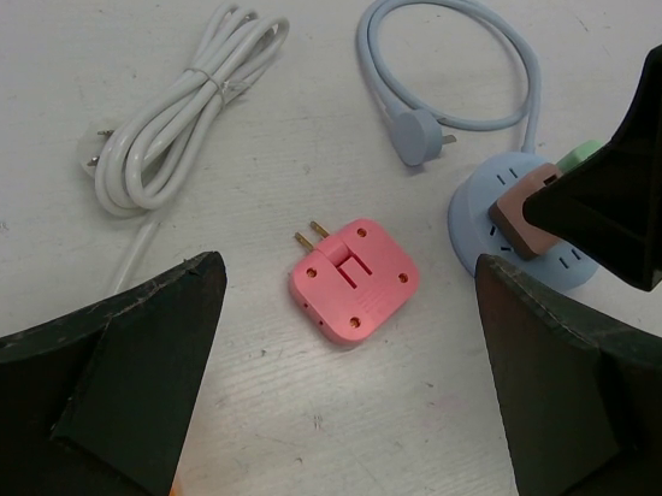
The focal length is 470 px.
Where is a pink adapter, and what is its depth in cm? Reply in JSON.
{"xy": [354, 278], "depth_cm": 26.6}
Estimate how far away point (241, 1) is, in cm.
36.2
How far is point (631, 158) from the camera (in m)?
0.192
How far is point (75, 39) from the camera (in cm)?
30.6
